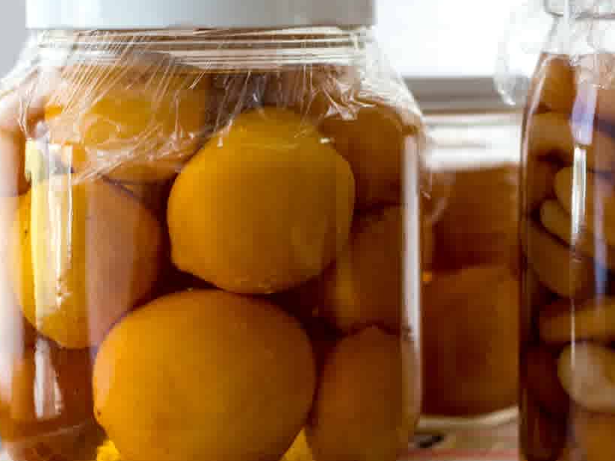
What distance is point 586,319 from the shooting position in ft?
1.96

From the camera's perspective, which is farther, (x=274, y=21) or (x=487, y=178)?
(x=487, y=178)

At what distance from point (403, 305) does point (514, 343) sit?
5.8 inches

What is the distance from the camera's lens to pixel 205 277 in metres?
0.58

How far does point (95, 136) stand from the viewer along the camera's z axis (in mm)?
595

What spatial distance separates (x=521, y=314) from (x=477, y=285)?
0.12 m

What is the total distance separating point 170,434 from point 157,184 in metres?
0.10

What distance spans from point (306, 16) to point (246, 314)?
4.8 inches

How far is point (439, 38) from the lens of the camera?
2.11m

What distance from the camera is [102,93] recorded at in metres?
0.60

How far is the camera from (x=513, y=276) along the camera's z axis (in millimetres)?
771

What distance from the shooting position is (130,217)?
59cm

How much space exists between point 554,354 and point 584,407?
3cm

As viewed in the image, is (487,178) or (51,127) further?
(487,178)

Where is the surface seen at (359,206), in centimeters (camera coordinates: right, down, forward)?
(2, -1, 62)

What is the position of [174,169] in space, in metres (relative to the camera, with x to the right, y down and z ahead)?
(-0.05, -0.02, 0.59)

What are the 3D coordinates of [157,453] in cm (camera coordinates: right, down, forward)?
(-6, 9, 59)

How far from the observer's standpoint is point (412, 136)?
0.66 metres

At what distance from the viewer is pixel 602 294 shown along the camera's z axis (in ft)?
1.94

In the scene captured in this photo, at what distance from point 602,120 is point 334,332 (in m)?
0.14

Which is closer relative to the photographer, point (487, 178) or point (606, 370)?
point (606, 370)
